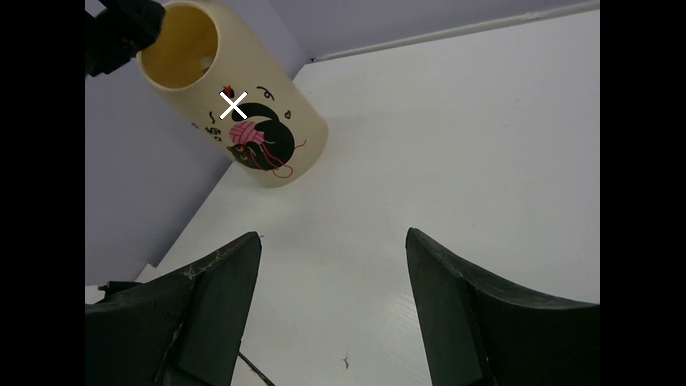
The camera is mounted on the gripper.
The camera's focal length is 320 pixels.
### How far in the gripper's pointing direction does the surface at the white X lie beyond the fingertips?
Estimated 0.344m.

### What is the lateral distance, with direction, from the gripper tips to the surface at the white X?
0.165m to the left, more or less.

